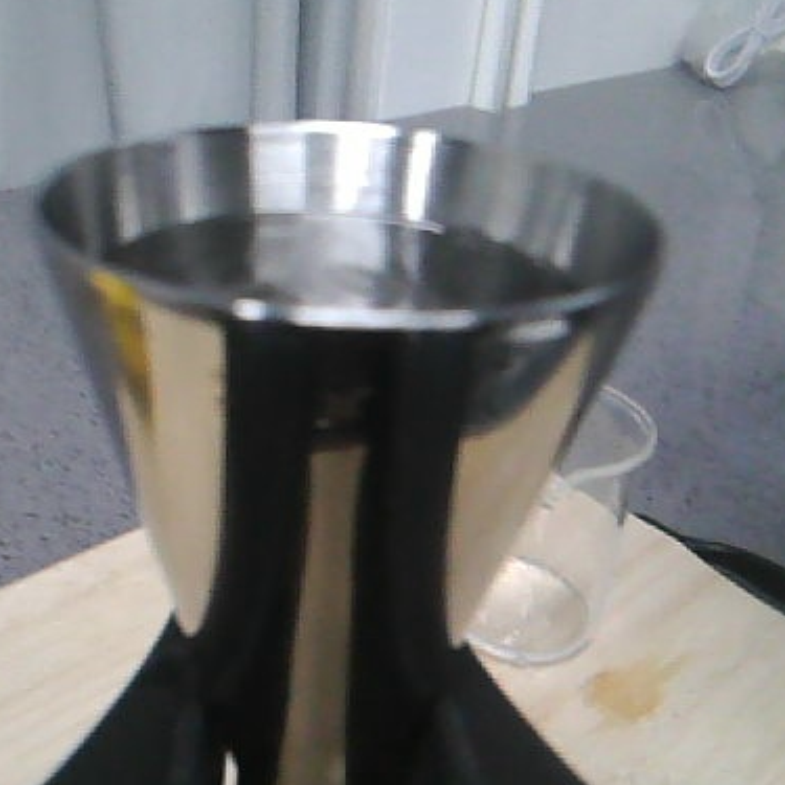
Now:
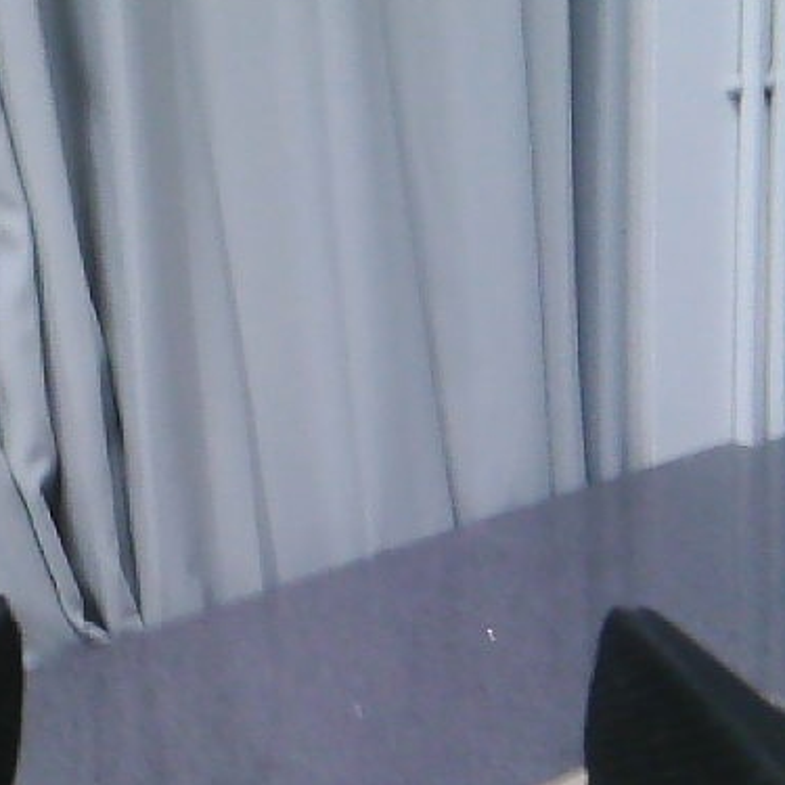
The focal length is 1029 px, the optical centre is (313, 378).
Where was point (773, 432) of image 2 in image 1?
[514, 99]
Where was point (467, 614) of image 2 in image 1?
hidden
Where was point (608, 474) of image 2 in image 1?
hidden
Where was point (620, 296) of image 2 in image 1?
out of view
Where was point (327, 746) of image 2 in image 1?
out of view
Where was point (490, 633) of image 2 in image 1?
hidden
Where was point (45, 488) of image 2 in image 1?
out of view
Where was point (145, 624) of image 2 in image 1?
out of view
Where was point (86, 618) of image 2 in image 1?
out of view
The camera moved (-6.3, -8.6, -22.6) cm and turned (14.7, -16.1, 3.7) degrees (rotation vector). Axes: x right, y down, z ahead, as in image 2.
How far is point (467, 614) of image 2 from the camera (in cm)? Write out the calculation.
Match in image 1: hidden, so can't triangulate
Depth ≈ 73.4 cm
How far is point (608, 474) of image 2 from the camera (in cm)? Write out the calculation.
Match in image 1: hidden, so can't triangulate
Depth ≈ 99.0 cm
